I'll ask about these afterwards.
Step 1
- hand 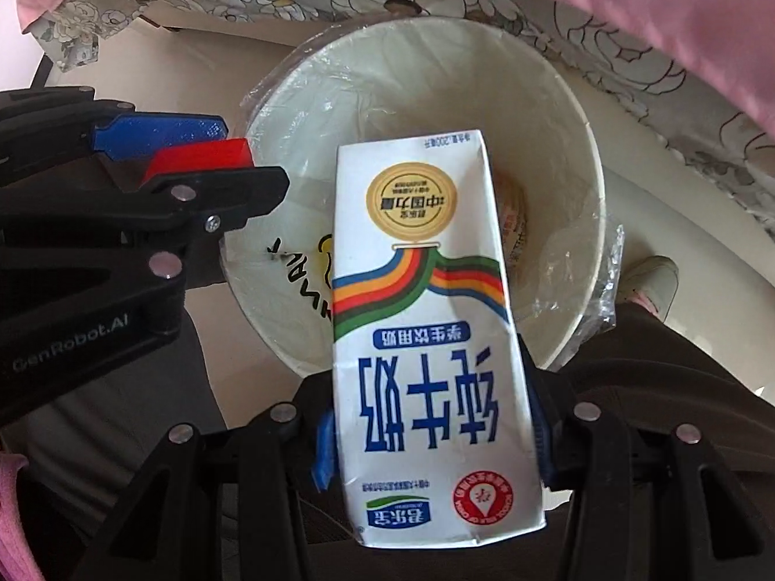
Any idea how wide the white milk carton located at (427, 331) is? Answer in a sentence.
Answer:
The span of the white milk carton located at (427, 331) from edge to edge is 4.7 centimeters.
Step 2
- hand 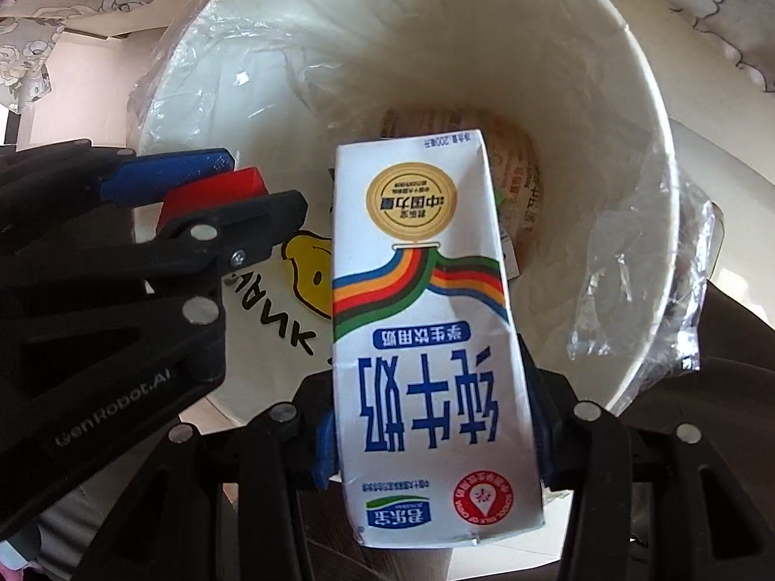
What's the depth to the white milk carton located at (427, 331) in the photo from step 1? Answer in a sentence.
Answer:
The white milk carton located at (427, 331) in the photo from step 1 sits 9.1 centimeters from the camera.
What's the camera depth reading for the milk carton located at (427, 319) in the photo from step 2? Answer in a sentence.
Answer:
The camera sees the milk carton located at (427, 319) in the photo from step 2 at a depth of 9.3 centimeters.
